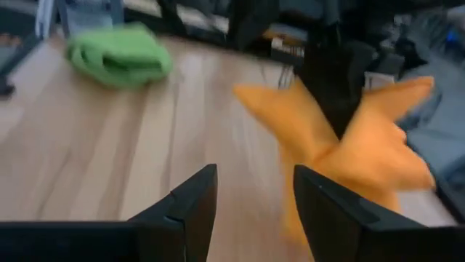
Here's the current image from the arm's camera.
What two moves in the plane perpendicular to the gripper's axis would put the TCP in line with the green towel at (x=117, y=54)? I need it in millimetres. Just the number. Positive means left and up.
(179, 42)
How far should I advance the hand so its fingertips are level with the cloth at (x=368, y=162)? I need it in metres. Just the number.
0.046
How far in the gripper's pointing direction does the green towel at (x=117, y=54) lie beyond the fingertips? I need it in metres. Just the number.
0.259
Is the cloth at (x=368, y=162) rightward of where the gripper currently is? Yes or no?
yes
